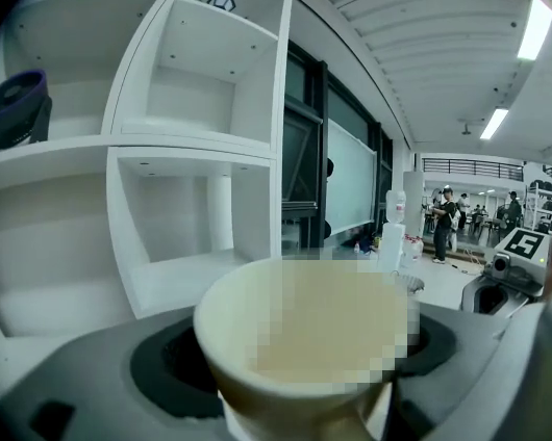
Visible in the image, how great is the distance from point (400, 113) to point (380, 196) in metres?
1.65

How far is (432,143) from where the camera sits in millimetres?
2799

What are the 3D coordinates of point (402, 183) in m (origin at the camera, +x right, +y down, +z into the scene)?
(2.776, -0.862, 2.799)

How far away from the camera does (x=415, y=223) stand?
263.7cm

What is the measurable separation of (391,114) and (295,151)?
7.333 ft

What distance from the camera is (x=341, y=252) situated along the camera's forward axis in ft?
6.81

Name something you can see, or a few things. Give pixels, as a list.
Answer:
- cup [303, 337]

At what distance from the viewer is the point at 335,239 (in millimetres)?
2083

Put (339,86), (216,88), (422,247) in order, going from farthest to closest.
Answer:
(422,247), (339,86), (216,88)

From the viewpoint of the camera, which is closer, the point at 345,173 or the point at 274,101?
the point at 274,101

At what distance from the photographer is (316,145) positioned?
131.9cm

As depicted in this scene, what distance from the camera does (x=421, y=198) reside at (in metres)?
2.51

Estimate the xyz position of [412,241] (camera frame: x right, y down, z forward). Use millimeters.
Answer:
(2590, 391, 2322)

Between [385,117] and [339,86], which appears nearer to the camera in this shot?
[339,86]

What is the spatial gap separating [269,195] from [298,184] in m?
1.14

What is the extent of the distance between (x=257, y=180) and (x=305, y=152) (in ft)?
3.97

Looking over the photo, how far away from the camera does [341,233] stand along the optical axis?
2.15 m

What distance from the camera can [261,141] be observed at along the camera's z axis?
0.30 meters
